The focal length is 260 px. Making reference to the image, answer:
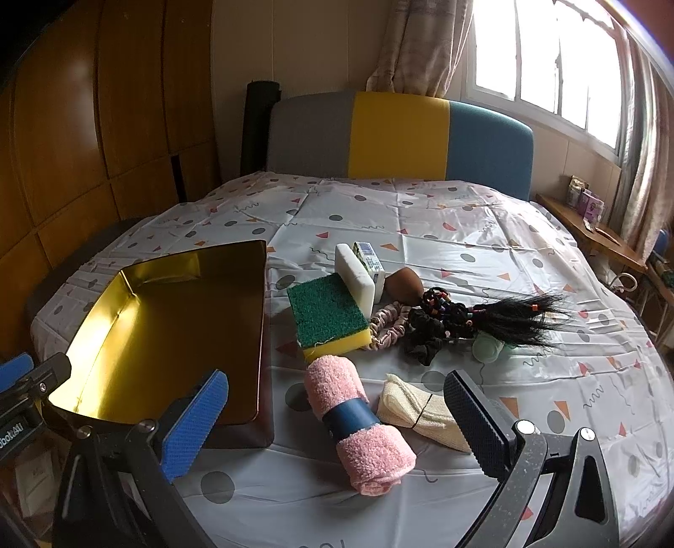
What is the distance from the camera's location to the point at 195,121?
40.74 inches

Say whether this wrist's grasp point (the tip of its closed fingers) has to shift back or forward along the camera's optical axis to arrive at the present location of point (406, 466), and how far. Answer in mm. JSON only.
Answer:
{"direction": "forward", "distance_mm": 22}

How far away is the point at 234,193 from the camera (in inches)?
30.14

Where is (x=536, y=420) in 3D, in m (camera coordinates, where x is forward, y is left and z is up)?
(0.194, -0.220, -0.137)

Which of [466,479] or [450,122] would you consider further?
[450,122]

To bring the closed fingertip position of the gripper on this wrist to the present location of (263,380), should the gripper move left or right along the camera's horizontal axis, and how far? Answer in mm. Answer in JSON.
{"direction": "left", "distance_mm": 60}

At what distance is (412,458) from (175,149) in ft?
4.814

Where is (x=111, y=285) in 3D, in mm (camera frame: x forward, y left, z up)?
(304, 361, 16)

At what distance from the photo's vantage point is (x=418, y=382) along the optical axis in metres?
0.247

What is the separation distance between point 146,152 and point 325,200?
3.126 ft

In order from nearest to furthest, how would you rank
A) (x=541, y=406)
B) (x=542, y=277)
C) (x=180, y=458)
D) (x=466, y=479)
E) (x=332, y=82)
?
(x=180, y=458) → (x=466, y=479) → (x=541, y=406) → (x=542, y=277) → (x=332, y=82)

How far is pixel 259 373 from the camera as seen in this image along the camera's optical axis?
0.187 m

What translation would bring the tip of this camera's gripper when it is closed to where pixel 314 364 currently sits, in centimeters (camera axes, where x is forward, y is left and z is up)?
(9.0, 1.9, -2.4)

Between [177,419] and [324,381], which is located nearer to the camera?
[177,419]

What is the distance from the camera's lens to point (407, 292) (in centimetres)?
31.5

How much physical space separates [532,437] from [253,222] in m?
0.582

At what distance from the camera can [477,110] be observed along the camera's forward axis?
698 millimetres

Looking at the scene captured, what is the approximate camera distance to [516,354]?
0.879ft

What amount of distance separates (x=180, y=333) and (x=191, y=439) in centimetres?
26.6

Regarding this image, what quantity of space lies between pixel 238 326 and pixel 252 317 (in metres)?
0.021

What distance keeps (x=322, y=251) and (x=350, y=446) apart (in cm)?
33.2

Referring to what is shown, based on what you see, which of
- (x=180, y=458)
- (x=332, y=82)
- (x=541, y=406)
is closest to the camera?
(x=180, y=458)

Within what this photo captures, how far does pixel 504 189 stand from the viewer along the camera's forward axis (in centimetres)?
78.9

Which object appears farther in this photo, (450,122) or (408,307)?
(450,122)

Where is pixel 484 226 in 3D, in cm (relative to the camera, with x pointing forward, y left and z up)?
(52.1, -35.0, 15.9)

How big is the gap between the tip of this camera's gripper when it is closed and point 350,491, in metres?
0.123

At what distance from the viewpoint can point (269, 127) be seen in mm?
951
